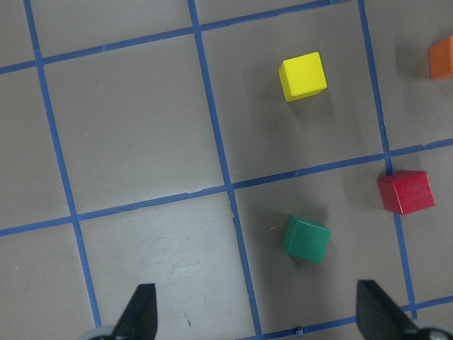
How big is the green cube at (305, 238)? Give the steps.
Physical span ≈ 5.8 cm
Endpoints: (285, 233), (326, 245)
Apparent span = sqrt((326 - 285)^2 + (245 - 233)^2) = 43 px
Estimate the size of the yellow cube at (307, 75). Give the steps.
Physical span ≈ 5.8 cm
Endpoints: (281, 82), (323, 71)
Apparent span = sqrt((323 - 281)^2 + (82 - 71)^2) = 43 px
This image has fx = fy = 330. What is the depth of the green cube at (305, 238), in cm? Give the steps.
Distance from the camera = focal length * physical span / apparent span = 330 * 5.8 / 43 = 44.5 cm
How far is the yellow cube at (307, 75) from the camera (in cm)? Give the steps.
Distance from the camera = focal length * physical span / apparent span = 330 * 5.8 / 43 = 44.5 cm
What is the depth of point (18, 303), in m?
0.504
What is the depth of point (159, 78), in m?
0.486
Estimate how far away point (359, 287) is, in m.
0.141
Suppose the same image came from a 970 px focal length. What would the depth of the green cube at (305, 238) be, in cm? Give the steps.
Distance from the camera = focal length * physical span / apparent span = 970 * 5.8 / 43 = 130.8 cm
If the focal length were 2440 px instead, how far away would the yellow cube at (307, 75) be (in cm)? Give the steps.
Distance from the camera = focal length * physical span / apparent span = 2440 * 5.8 / 43 = 329.1 cm
